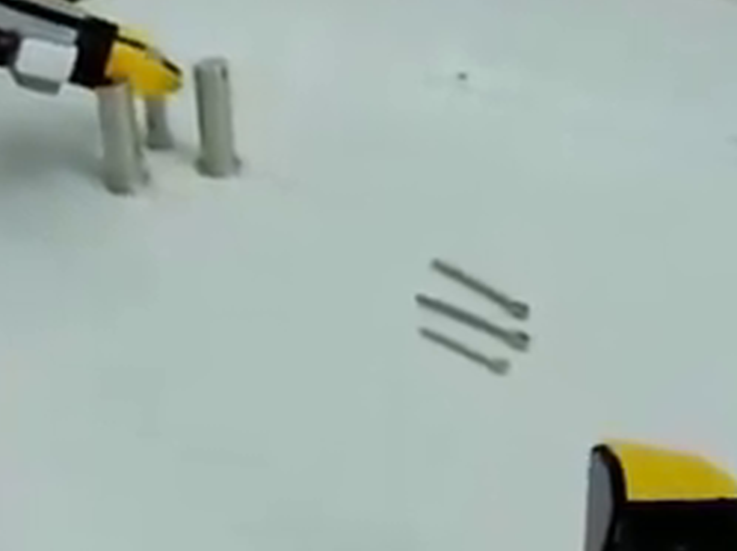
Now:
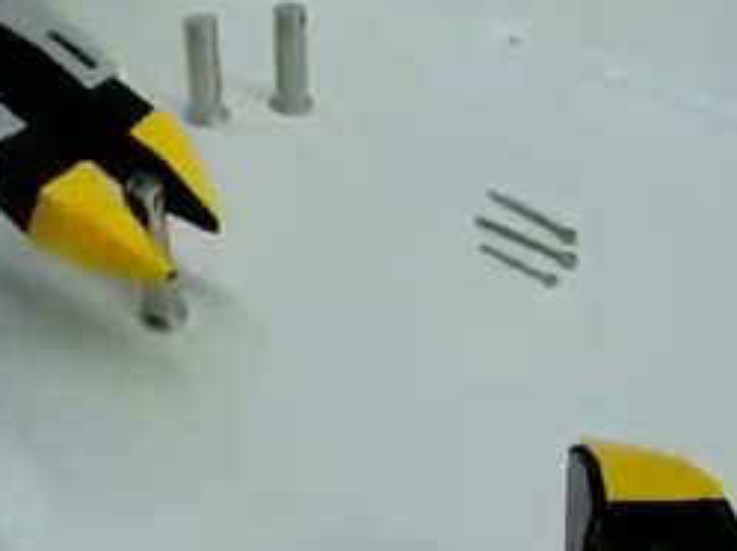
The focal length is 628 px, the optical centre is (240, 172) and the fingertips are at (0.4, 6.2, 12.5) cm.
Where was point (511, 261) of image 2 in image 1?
[455, 346]
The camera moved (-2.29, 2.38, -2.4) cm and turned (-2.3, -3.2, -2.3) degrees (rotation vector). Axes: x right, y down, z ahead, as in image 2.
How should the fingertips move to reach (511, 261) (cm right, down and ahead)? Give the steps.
In image 1: (455, 346)
Lens distortion: too large to triangulate
Estimated depth ≈ 25.6 cm
Right of the camera ≈ 11.9 cm
Down from the camera ≈ 3.9 cm
Offset = (right, down, depth) − fingertips = (11.9, 3.9, 25.6) − (0.4, 6.2, 12.5) = (11.5, -2.3, 13.1) cm
Between the fingers? no
